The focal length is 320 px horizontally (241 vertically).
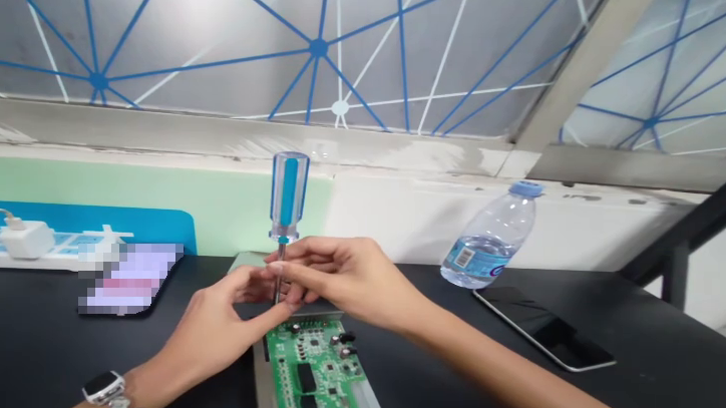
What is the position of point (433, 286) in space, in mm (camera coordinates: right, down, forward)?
(103, 166, 494)

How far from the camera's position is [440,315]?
0.23 meters

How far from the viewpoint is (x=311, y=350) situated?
28.6 centimetres

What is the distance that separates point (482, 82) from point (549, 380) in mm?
451

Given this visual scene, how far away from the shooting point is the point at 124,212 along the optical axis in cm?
36.7

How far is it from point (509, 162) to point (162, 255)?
0.55 metres

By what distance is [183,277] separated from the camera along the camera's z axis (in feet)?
1.24

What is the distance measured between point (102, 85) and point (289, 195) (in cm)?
36.1

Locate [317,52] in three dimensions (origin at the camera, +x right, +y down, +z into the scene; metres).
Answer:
(-0.059, -0.239, 0.411)

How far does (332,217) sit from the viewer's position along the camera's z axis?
1.501 feet

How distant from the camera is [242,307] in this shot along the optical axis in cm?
29.8

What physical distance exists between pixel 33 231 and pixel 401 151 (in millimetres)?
494

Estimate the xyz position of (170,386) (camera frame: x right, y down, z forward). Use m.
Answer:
(-0.131, 0.167, 0.177)

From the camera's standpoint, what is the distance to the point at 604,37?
48.5 centimetres

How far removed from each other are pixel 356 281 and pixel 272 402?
0.14 metres

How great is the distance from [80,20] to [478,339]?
553 mm

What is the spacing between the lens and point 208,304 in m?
0.22

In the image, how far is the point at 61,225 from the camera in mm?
357
